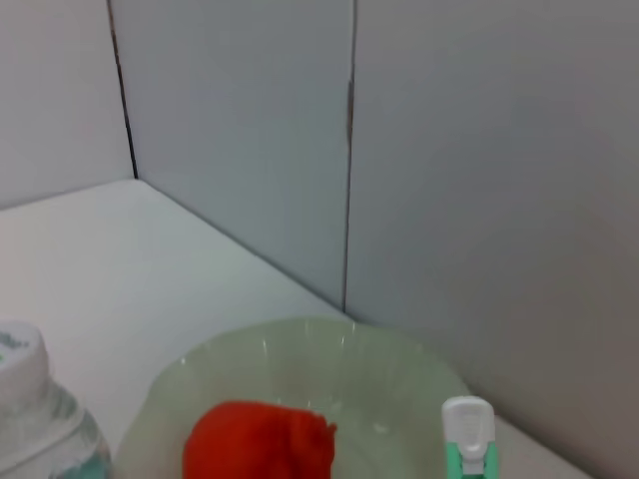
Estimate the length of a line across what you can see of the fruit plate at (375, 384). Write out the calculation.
Actual size: about 19.3 cm
Opposite edges: (147, 398), (446, 398)
Size in the image = 446 - 147 = 299 px
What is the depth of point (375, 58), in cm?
42.5
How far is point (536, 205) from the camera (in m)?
0.366
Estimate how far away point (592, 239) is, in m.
0.346
